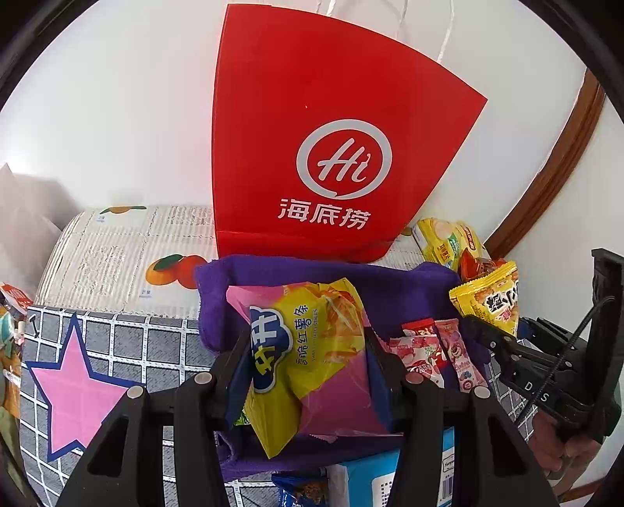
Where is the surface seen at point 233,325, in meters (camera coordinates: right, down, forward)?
(-0.071, 0.052, 0.218)

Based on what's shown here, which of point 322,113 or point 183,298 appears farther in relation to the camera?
point 183,298

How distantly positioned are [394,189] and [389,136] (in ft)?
0.206

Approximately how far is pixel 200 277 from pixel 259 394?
0.167 meters

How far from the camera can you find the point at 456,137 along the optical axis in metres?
0.168

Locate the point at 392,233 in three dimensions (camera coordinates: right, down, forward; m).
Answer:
(0.104, -0.046, 0.280)

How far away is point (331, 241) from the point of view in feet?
0.911

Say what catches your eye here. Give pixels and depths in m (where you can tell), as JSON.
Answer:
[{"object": "red paper bag", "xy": [332, 136], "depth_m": 0.167}, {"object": "purple towel", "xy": [390, 281], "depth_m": 0.297}, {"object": "pink star", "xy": [78, 374]}, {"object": "blue box", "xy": [365, 480]}]

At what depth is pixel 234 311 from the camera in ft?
0.744

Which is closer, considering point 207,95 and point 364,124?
point 364,124

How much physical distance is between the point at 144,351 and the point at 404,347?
0.914 feet

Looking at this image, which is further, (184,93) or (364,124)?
(184,93)

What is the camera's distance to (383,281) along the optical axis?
29.5cm

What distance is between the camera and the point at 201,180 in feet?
0.993

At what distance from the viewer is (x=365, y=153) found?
18.2 cm

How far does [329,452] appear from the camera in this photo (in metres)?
0.164

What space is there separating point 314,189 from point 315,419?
0.186 metres

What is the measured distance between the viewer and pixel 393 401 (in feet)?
0.223
